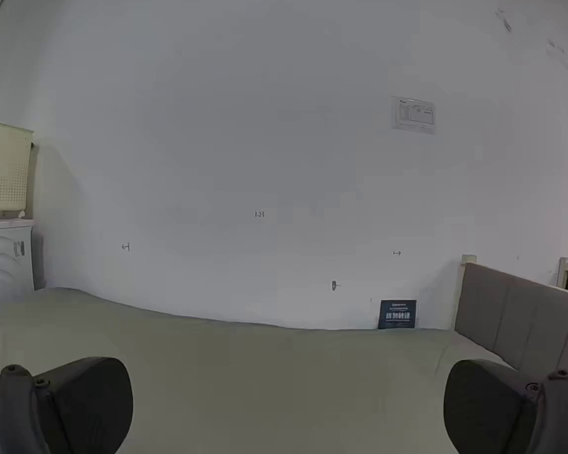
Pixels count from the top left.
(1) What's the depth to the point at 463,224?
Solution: Around 116.3 cm.
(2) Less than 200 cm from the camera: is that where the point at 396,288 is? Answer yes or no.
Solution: Yes.
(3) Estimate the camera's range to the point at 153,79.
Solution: Around 116.8 cm.
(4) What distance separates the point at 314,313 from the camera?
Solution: Around 119.2 cm.
